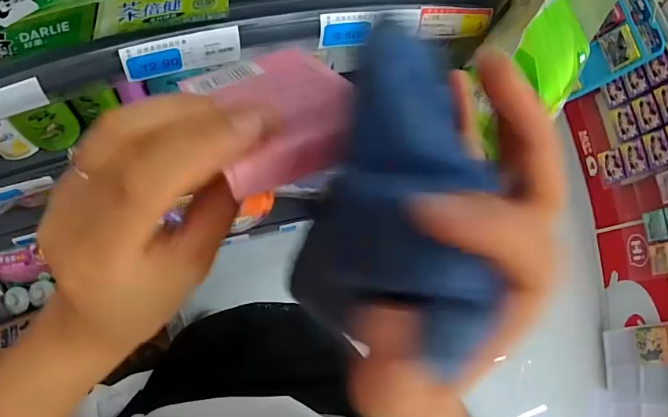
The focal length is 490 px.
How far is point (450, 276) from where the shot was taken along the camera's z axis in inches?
5.03

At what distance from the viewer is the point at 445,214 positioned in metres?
0.123

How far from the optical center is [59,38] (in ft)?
1.017

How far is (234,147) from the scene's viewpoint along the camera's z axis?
14.9 centimetres
